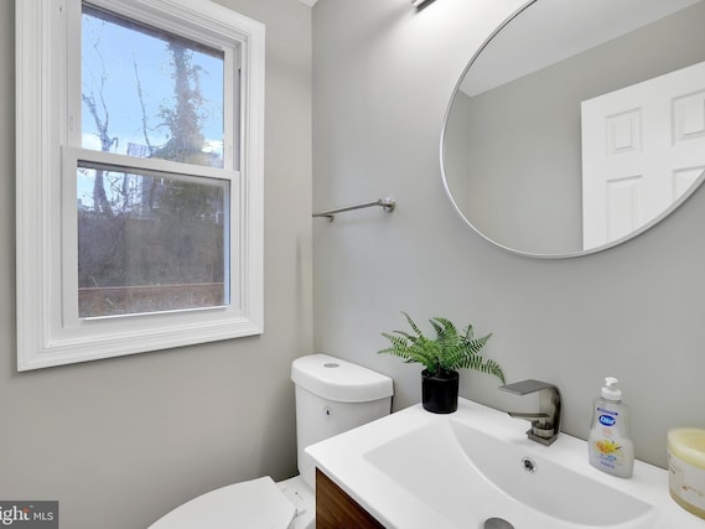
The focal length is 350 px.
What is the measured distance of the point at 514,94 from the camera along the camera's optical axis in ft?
2.84

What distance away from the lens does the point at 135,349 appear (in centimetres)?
123

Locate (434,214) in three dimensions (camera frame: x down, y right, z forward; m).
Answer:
(-0.15, 0.26, 1.07)

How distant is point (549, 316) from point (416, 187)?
55 centimetres

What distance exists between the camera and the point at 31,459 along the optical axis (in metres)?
1.10

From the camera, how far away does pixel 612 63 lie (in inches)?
27.3

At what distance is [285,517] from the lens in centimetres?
104

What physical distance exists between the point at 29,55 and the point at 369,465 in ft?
4.77

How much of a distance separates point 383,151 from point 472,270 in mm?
558

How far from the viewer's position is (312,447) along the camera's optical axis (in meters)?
0.78

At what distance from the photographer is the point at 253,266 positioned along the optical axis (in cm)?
145

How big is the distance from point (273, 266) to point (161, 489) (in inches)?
35.4

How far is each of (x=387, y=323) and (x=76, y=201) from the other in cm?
109

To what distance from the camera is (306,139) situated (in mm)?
1625

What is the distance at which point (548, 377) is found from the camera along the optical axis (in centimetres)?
80

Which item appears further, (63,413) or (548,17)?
(63,413)

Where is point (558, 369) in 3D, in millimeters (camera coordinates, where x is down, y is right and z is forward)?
(243, 476, 782)

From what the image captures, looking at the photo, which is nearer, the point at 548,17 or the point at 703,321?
the point at 703,321

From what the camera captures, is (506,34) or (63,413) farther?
(63,413)

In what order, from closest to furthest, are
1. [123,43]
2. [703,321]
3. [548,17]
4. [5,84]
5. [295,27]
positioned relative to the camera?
[703,321] < [548,17] < [5,84] < [123,43] < [295,27]

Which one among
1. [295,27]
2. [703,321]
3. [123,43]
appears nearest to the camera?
[703,321]

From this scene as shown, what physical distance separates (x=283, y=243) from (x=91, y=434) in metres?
0.92

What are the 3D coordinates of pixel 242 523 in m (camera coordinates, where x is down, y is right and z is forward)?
(0.74, -0.31, 1.01)
